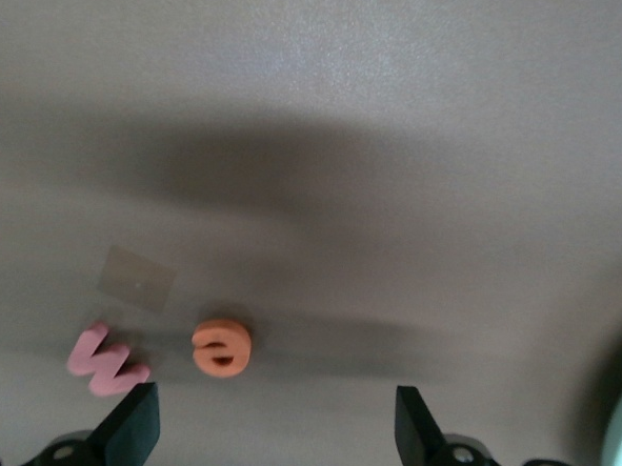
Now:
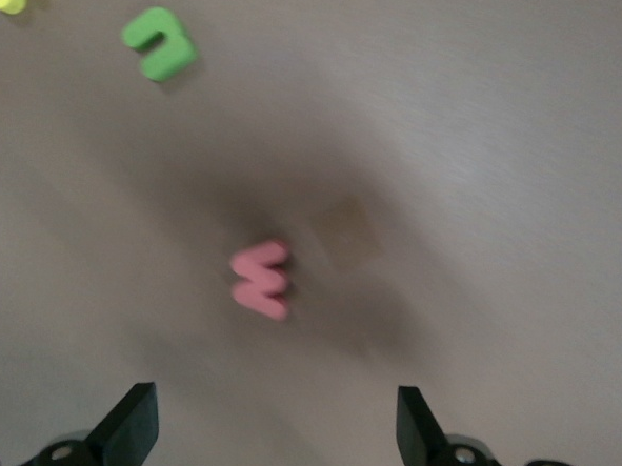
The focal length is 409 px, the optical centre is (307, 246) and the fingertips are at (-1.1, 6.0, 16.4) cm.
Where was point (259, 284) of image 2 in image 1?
[102, 372]
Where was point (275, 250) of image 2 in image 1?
[88, 338]
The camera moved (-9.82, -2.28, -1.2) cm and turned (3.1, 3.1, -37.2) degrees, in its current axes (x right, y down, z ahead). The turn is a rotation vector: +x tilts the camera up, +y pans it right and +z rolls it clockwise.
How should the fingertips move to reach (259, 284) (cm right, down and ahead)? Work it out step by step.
In image 1: (102, 372)
Lens distortion: small
Without the rotation = (102, 372) rotated by (-3.1, -3.1, 37.2) degrees = (29, 235)
Disparity in x = 29 - 259 = -230 px
Pixels from centre = 29 - 307 = -278 px
Depth = (focal length * move right - pixels from centre * move ahead) / disparity = (409 * (-9.82) - (-278) * (-1.2)) / (-230) = (-4016.38 - 333.6) / (-230) = -4349.98 / (-230) = 18.9 cm
Right of the camera = (x - centre x) * depth / focal length = (259 - 307) * 18.9 / 409 = -2.2 cm
Down from the camera = (y - centre y) * depth / focal length = (284 - 246) * 18.9 / 409 = 1.8 cm
Offset = (right, down, depth) - fingertips = (-2.2, 1.8, 18.9) - (-1.1, 6.0, 16.4) = (-1.1, -4.2, 2.5) cm
If I closed now, would that point be between the fingertips? no
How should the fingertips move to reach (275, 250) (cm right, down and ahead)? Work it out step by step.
In image 1: (88, 338)
Lens distortion: small
Without the rotation = (88, 338) rotated by (-3.1, -3.1, 37.2) degrees = (40, 199)
Disparity in x = 40 - 275 = -235 px
Pixels from centre = 40 - 307 = -267 px
Depth = (focal length * move right - pixels from centre * move ahead) / disparity = (409 * (-9.82) - (-267) * (-1.2)) / (-235) = (-4016.38 - 320.4) / (-235) = -4336.78 / (-235) = 18.5 cm
Right of the camera = (x - centre x) * depth / focal length = (275 - 307) * 18.5 / 409 = -1.4 cm
Down from the camera = (y - centre y) * depth / focal length = (250 - 246) * 18.5 / 409 = 0.2 cm
Offset = (right, down, depth) - fingertips = (-1.4, 0.2, 18.5) - (-1.1, 6.0, 16.4) = (-0.3, -5.8, 2.1) cm
If I closed now, would that point be between the fingertips? no
